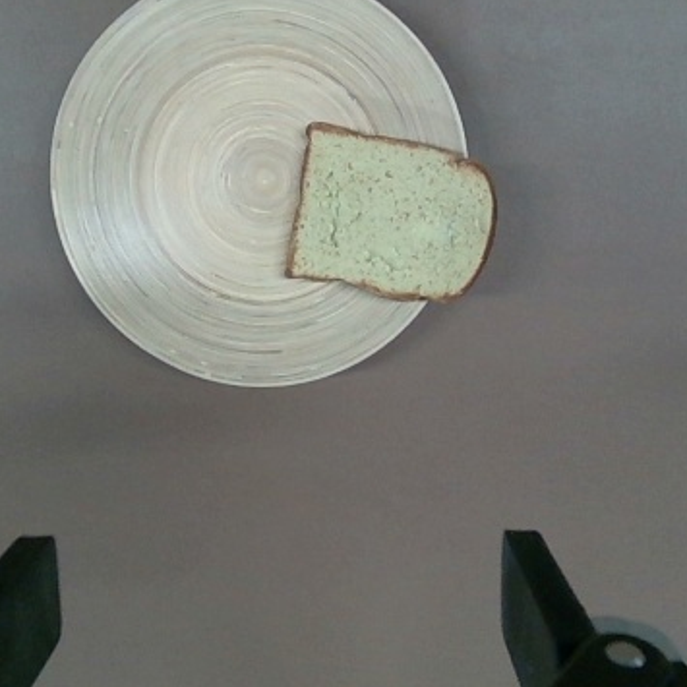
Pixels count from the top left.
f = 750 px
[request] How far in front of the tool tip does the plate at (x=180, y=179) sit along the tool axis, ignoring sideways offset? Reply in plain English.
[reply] The along-axis distance from the fingertips to the plate at (x=180, y=179) works out to 41.1 cm.
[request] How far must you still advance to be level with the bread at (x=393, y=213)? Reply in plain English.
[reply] Along where the gripper points, the separation between its tips and the bread at (x=393, y=213) is 37.1 cm.
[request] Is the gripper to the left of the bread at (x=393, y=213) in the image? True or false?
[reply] true
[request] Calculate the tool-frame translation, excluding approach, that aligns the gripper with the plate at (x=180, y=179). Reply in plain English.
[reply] The sideways and vertical offset from the gripper's axis to the plate at (x=180, y=179) is 10.4 cm to the left and 9.1 cm up.
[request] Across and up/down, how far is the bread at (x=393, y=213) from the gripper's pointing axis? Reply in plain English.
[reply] The alignment correction needed for the bread at (x=393, y=213) in the end effector's frame is 5.4 cm to the right and 6.5 cm up.
